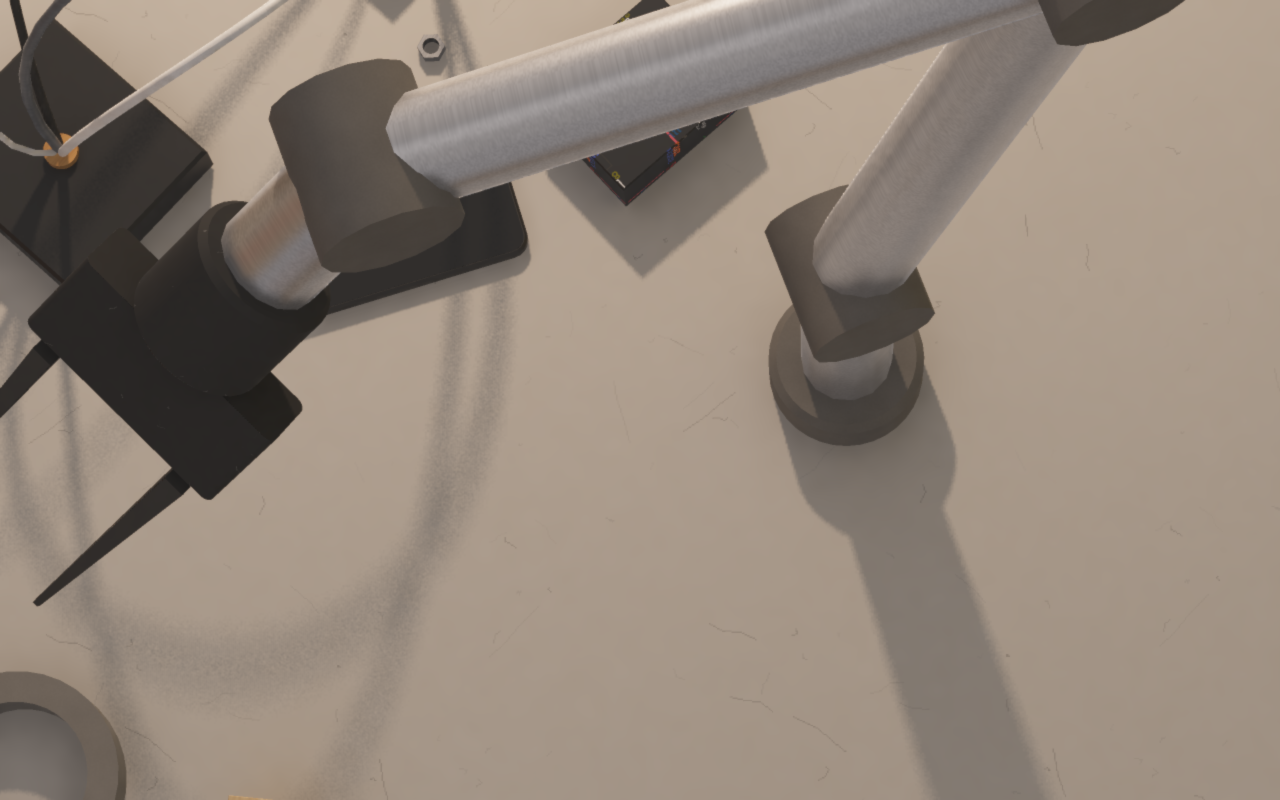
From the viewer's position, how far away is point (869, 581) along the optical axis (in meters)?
1.95

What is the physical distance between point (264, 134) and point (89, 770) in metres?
0.35

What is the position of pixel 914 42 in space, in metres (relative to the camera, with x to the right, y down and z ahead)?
(0.105, -0.136, 1.462)

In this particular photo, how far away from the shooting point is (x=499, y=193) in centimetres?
200.4

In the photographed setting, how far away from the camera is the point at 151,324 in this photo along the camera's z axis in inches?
61.83

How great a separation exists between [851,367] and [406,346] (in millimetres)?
255

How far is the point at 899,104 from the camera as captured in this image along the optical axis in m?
2.01

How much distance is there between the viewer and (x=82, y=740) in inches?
75.90

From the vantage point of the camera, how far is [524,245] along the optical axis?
6.554 ft

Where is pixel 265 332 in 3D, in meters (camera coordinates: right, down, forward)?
(-0.152, -0.027, 1.553)

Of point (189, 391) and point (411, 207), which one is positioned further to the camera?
point (189, 391)

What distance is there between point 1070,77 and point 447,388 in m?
0.37

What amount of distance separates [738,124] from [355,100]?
1.766 feet

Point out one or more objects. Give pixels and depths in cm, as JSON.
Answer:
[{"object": "nut", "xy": [431, 39], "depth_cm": 203.0}]

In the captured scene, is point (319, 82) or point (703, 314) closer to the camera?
point (319, 82)

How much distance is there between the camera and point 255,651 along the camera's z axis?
195.9 cm

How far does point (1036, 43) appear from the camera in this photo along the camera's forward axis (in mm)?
1498

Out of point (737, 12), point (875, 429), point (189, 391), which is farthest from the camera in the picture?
point (875, 429)
